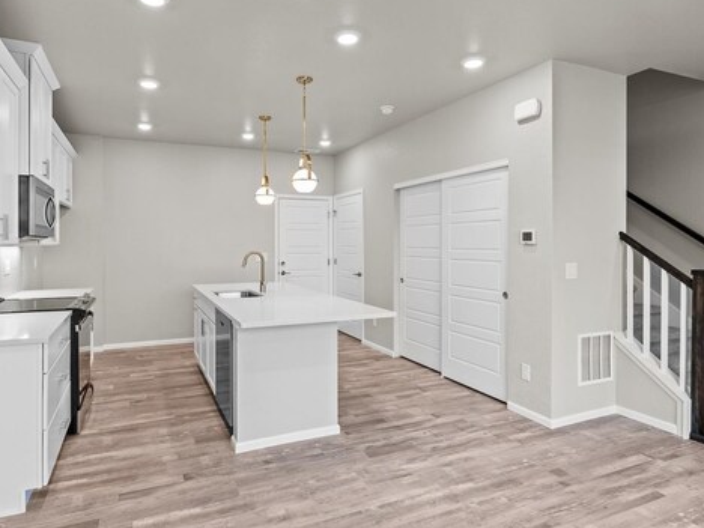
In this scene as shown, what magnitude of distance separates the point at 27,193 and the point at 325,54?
2.22m

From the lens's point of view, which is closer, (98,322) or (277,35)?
(277,35)

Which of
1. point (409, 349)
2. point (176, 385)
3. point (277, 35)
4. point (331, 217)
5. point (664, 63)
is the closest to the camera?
point (277, 35)

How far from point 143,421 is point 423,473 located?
2.14 metres

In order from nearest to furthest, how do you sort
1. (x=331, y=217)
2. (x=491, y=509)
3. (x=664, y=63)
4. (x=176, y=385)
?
(x=491, y=509) → (x=664, y=63) → (x=176, y=385) → (x=331, y=217)

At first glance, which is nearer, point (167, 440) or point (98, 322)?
point (167, 440)

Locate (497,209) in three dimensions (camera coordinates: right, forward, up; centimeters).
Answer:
(125, 407, 48)

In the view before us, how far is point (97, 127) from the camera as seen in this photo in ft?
16.9

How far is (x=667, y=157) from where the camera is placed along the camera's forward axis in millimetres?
4679

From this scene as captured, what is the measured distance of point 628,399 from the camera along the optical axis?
381cm

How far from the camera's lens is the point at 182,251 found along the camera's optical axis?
6118mm

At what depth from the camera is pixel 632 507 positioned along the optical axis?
252 centimetres

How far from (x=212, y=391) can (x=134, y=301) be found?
8.07 feet

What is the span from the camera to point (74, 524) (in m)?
2.22

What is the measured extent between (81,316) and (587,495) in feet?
11.1

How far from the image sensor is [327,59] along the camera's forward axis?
3.40 meters

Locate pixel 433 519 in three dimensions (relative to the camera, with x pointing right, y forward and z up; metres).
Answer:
(0.40, 2.36, -1.27)

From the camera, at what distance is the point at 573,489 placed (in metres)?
2.68

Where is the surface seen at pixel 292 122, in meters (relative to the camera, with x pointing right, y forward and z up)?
(-0.68, 5.12, 1.61)

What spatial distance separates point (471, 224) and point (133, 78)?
10.6 feet

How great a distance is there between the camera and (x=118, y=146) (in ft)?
18.8

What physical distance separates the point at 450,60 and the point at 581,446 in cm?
290

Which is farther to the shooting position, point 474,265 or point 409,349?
point 409,349
